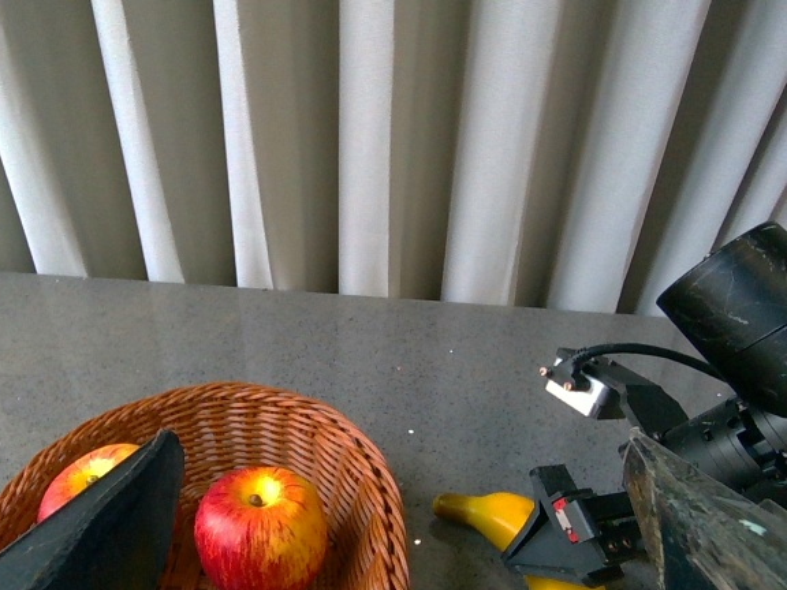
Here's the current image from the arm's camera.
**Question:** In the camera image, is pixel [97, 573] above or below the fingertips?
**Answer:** In the camera image, pixel [97, 573] is below the fingertips.

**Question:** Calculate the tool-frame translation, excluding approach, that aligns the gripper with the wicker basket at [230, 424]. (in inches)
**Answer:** The alignment correction needed for the wicker basket at [230, 424] in the gripper's own frame is 3.8 inches left and 7.5 inches down.

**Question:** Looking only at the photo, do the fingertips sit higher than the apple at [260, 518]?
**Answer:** Yes.

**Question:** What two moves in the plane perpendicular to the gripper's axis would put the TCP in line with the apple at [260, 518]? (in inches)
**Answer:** To center the apple at [260, 518] on the tool axis, the gripper moves 2.2 inches left and 6.2 inches down.

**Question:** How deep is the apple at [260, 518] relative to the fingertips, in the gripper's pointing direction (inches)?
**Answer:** I'd say 4.8 inches.

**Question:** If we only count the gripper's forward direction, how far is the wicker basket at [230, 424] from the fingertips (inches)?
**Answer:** It's 9.5 inches.

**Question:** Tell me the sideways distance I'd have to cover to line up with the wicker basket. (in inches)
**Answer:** Around 3.8 inches left.

